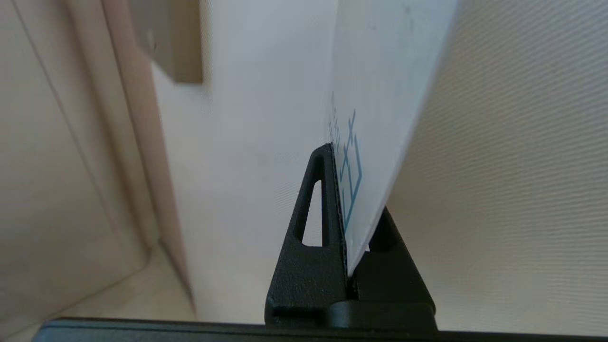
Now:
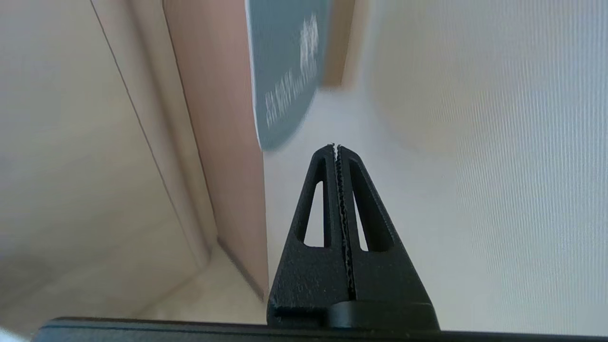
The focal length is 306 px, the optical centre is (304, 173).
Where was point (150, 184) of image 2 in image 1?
[75, 173]
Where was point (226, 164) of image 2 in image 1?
[157, 161]
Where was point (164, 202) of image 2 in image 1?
[92, 194]
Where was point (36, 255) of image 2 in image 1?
out of view
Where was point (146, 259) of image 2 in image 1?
[69, 252]
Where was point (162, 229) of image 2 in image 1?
[89, 222]
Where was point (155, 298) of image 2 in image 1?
[80, 295]
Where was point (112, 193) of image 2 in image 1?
[28, 178]
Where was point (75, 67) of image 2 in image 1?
out of view
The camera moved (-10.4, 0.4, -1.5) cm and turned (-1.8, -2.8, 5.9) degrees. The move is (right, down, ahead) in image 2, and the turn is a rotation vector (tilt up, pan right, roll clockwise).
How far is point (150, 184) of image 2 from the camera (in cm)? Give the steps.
In image 1: (75, 173)
Lens distortion: small
With the camera's turn undone = (75, 173) rotated by (1.8, 2.8, -5.9) degrees = (98, 186)
Parallax in x = 98 - 150 = -52 px
Pixels from centre = 98 - 304 = -206 px
Depth = (focal length * move right - pixels from centre * move ahead) / parallax = (306 * (-10.4) - (-206) * (-1.5)) / (-52) = (-3182.4 - 309) / (-52) = -3491.4 / (-52) = 67.1 cm
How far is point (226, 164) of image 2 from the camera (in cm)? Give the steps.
In image 1: (157, 161)
Lens distortion: small
With the camera's turn undone = (157, 161) rotated by (1.8, 2.8, -5.9) degrees = (174, 166)
Parallax in x = 174 - 226 = -52 px
Pixels from centre = 174 - 304 = -130 px
Depth = (focal length * move right - pixels from centre * move ahead) / parallax = (306 * (-10.4) - (-130) * (-1.5)) / (-52) = (-3182.4 - 195) / (-52) = -3377.4 / (-52) = 65.0 cm
